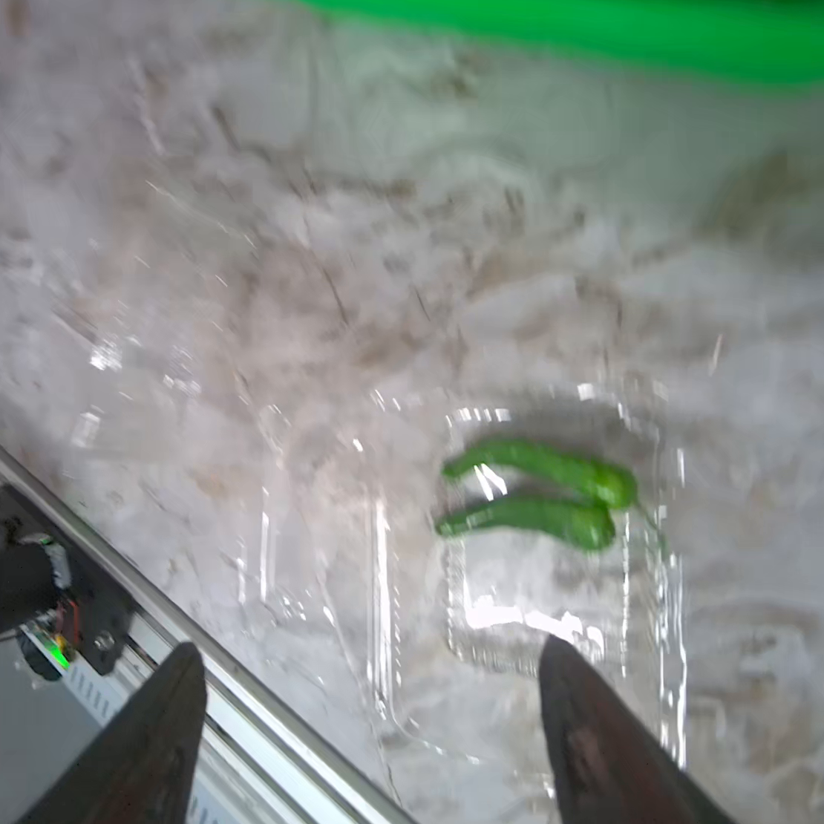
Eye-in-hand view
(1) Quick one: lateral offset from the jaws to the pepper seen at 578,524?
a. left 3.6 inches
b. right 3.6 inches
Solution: b.
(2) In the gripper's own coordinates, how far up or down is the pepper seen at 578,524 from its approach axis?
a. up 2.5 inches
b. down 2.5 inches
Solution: b.
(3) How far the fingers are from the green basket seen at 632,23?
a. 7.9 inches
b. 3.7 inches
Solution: a.
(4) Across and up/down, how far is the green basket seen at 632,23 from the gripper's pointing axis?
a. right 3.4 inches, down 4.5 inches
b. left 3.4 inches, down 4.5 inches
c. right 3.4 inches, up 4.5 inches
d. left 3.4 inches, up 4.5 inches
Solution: c.
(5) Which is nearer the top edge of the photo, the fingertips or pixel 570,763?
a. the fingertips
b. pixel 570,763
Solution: a.
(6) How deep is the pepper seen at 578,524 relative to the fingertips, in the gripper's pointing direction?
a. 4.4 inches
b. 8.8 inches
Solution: a.
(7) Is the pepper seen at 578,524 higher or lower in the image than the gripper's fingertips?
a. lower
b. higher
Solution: b.
